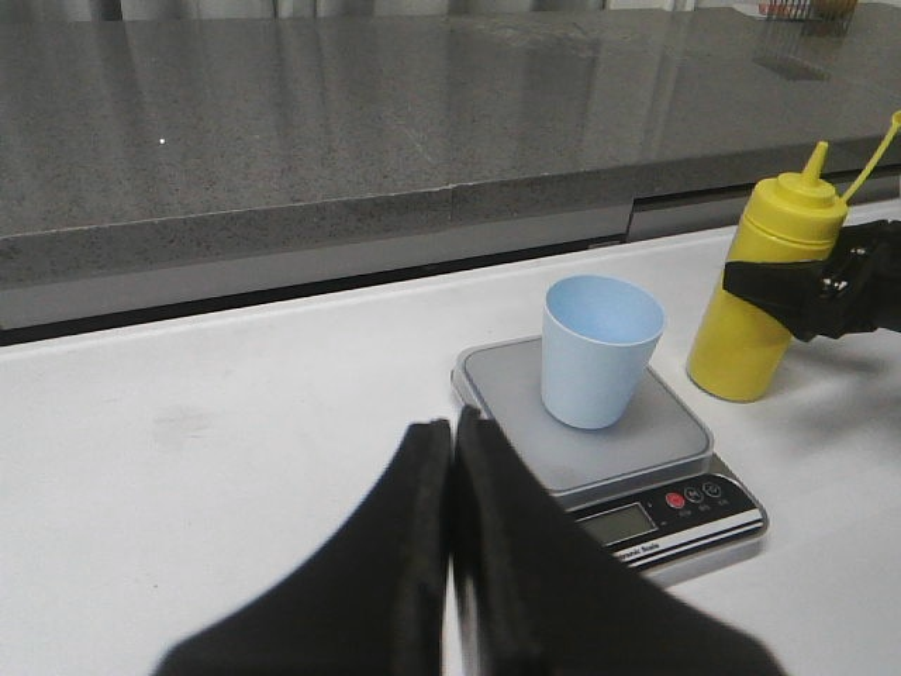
For a robot that picked up the scale located at x=645, y=485, which way would it carry it to reach the bottle, left or right in the frame? right
Within the camera frame, is the scale located at x=645, y=485 situated up or down from the bottle? down
Is the width of the cup shorter than 2.6 cm? no
